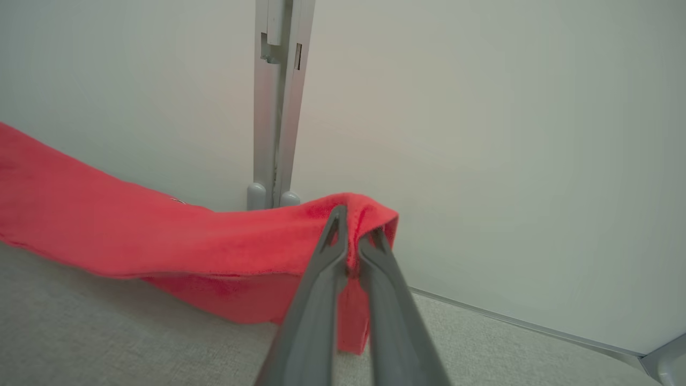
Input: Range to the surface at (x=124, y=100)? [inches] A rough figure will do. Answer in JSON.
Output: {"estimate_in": 19}
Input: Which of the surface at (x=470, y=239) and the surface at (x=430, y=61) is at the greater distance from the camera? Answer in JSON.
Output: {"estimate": "surface at (x=470, y=239)"}
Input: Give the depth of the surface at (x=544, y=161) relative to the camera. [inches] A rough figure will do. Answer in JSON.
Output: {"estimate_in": 16}
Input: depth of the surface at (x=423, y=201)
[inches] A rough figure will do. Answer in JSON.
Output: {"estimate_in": 19}
